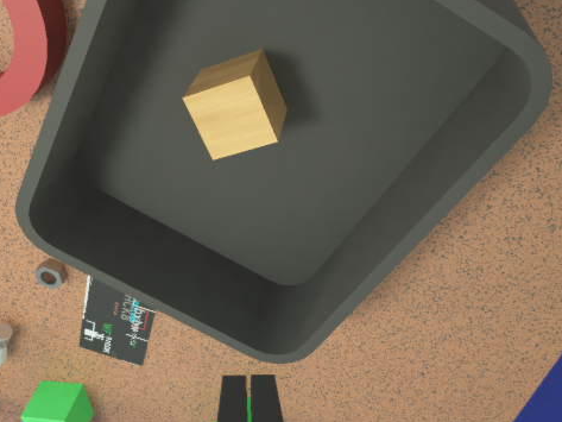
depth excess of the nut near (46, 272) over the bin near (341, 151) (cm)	9
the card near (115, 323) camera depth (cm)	46
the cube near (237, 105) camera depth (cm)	29
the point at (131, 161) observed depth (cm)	37
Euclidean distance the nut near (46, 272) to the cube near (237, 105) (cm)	23
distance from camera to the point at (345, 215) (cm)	37
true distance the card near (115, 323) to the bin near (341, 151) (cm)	23
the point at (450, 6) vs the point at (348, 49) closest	point at (450, 6)
